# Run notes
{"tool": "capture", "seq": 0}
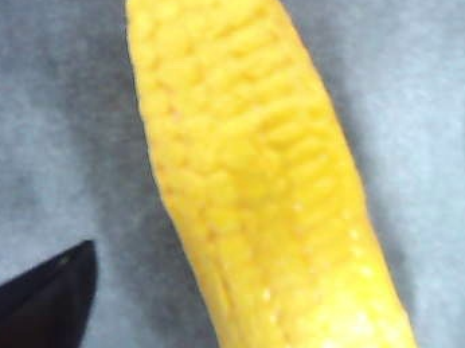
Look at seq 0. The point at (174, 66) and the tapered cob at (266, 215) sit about 3.4 cm from each other.
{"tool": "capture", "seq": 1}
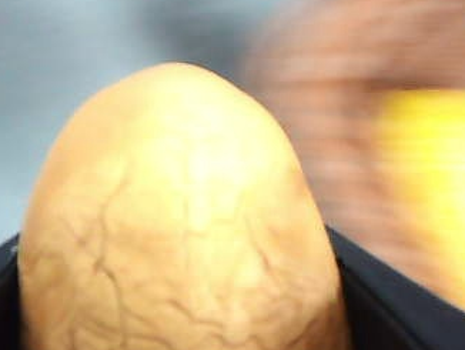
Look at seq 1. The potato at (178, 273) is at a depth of 11.2 cm.
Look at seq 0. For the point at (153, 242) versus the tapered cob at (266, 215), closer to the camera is the tapered cob at (266, 215).
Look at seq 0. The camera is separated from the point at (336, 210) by 12.4 cm.
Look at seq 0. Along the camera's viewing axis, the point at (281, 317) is 9.9 cm out.
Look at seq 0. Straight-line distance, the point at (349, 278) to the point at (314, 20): 6.4 cm.
